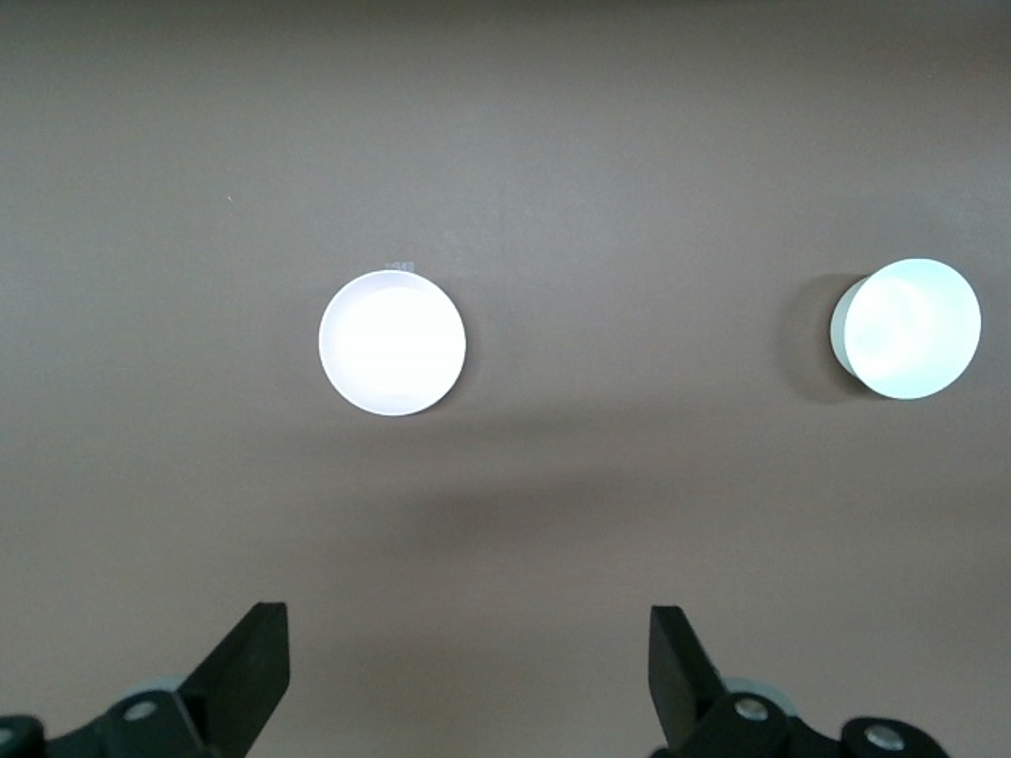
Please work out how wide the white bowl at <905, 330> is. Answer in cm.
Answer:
12.7 cm.
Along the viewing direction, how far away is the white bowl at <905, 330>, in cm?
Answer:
54.5 cm.
